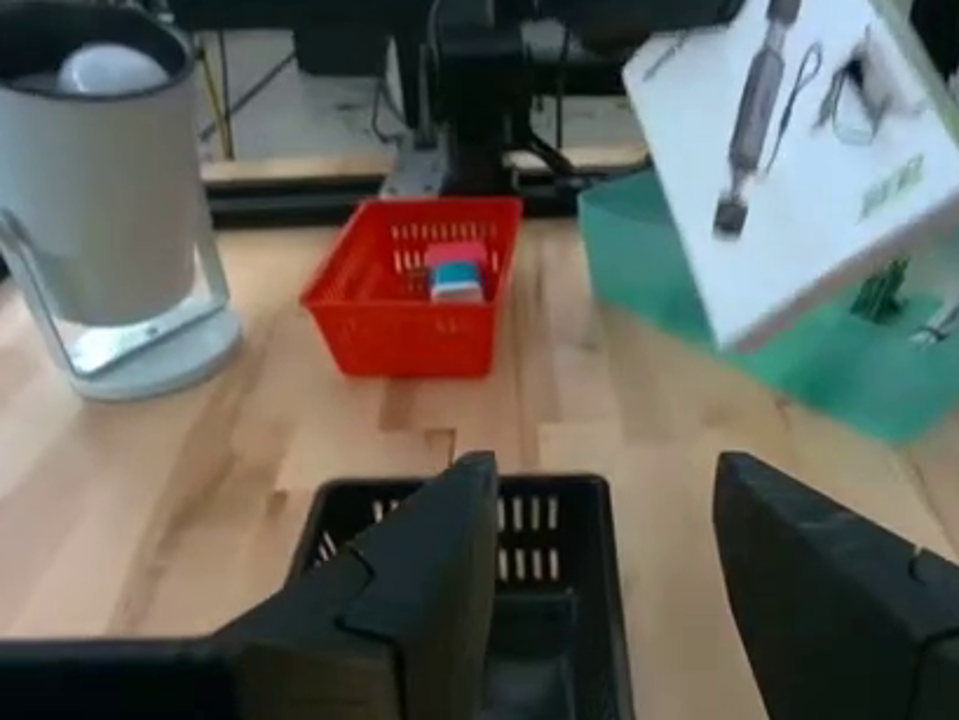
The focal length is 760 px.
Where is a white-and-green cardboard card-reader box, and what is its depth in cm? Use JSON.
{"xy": [821, 158], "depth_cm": 19.8}
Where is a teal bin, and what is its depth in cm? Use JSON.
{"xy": [847, 364], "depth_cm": 38.3}
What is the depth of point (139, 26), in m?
0.40
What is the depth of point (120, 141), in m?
0.36
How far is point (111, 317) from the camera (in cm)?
42.6
